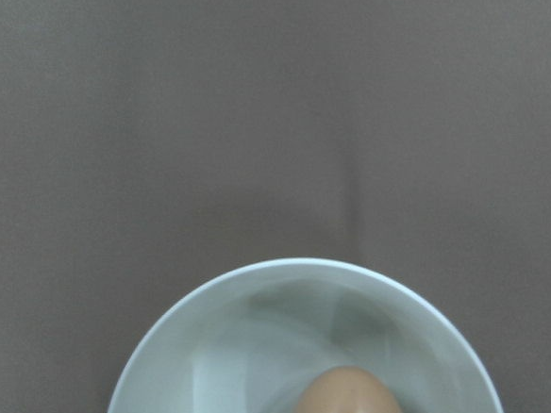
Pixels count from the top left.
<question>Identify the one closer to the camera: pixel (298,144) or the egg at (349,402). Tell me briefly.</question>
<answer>That's the egg at (349,402).</answer>
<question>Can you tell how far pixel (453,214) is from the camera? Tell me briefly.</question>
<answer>Somewhere near 172 mm.</answer>
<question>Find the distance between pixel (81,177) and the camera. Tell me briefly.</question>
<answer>About 185 mm.</answer>
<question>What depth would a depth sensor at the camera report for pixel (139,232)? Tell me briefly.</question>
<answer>I'd say 182 mm.</answer>
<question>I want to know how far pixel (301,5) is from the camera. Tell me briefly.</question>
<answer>184 mm.</answer>
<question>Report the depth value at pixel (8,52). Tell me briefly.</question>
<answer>It's roughly 192 mm from the lens.</answer>
